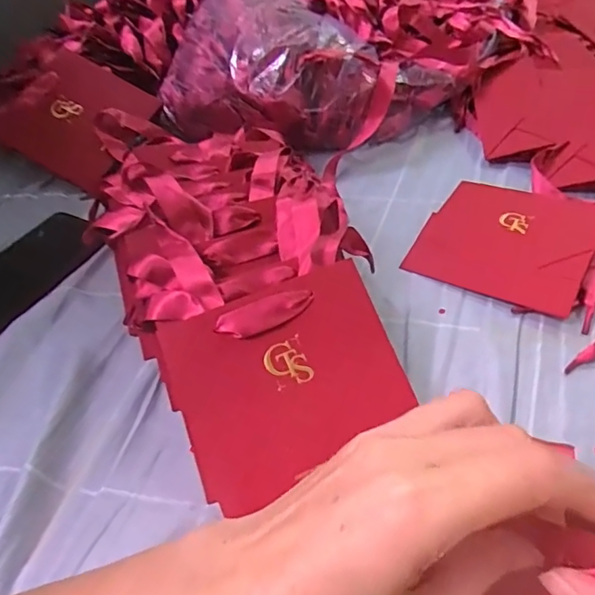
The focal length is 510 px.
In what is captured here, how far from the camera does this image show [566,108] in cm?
54.0

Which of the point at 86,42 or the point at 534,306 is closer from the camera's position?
the point at 534,306

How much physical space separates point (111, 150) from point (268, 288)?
0.336 m

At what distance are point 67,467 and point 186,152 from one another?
296mm

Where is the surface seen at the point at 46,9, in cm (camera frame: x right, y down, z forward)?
(-34.7, -39.9, 71.8)

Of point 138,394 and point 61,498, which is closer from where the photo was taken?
point 61,498

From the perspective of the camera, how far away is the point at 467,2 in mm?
666

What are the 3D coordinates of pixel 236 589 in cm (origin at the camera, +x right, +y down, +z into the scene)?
(-1.9, 9.2, 15.9)

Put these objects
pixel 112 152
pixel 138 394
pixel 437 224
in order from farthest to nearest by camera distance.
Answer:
pixel 112 152 > pixel 437 224 > pixel 138 394

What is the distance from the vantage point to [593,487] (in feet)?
0.505

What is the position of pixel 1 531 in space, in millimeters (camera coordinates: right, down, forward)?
(-175, 138, 300)

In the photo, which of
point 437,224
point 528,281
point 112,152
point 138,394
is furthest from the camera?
point 112,152

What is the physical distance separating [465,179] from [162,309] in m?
0.344

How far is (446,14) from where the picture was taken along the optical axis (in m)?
0.650

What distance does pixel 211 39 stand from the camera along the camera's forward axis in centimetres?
59.8

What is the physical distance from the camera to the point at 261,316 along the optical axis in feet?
1.091

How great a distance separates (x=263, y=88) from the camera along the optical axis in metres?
0.532

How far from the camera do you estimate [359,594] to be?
0.463ft

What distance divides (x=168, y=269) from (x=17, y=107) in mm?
364

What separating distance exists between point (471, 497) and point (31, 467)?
28.8cm

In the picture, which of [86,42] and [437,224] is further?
[86,42]

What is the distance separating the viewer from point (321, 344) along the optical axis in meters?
0.335

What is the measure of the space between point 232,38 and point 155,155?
203 mm
